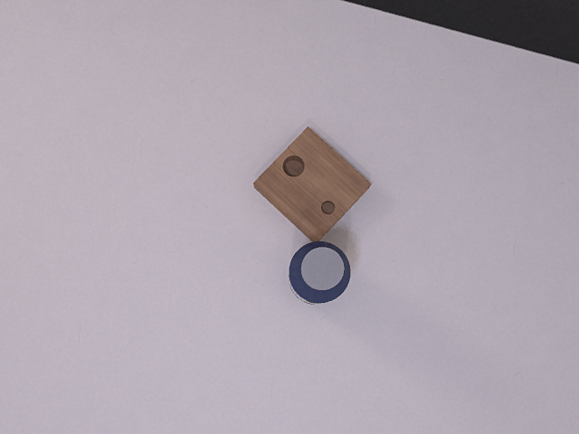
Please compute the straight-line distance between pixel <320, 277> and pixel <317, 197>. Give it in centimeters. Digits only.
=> 13.4
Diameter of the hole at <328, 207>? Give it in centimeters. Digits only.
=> 1.2
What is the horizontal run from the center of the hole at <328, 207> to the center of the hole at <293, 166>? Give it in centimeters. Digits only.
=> 4.8
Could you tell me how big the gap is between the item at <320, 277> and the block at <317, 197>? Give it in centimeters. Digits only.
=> 0.6
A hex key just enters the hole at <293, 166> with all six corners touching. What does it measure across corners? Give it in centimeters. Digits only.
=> 2.0
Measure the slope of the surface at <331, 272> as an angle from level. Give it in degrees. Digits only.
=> 0
